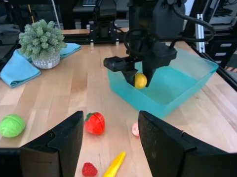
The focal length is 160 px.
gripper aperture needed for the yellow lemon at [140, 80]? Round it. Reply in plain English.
The width across the yellow lemon at [140, 80] works out to 3 centimetres.
